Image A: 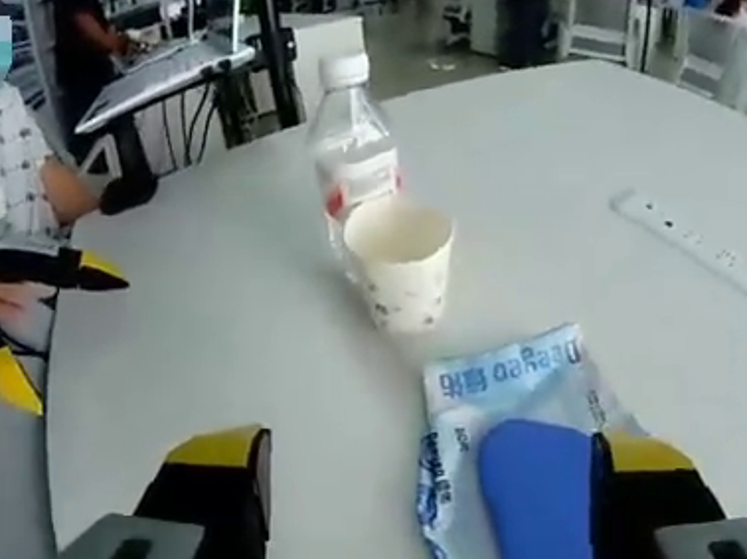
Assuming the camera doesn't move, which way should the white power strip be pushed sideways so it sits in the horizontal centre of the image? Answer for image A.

left

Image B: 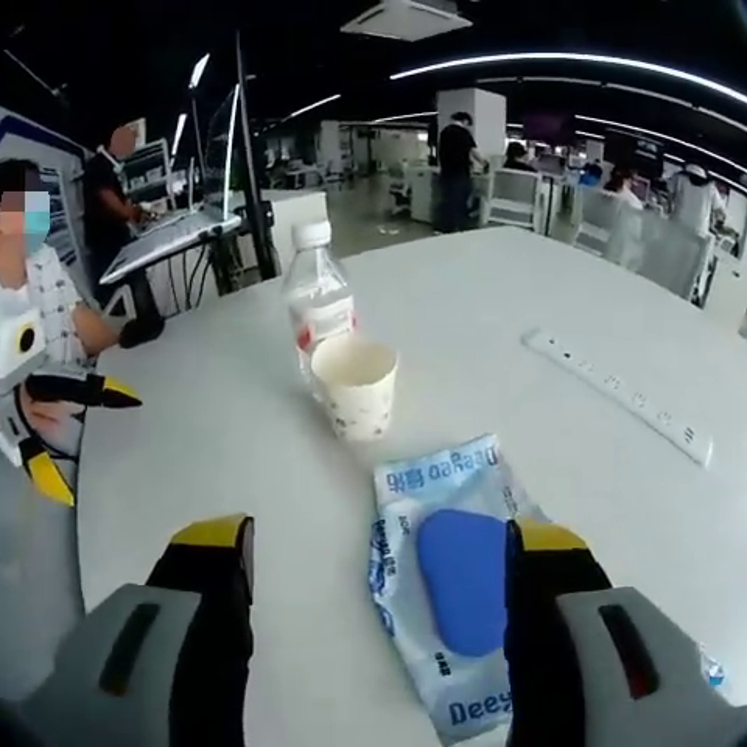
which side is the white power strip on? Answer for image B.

right

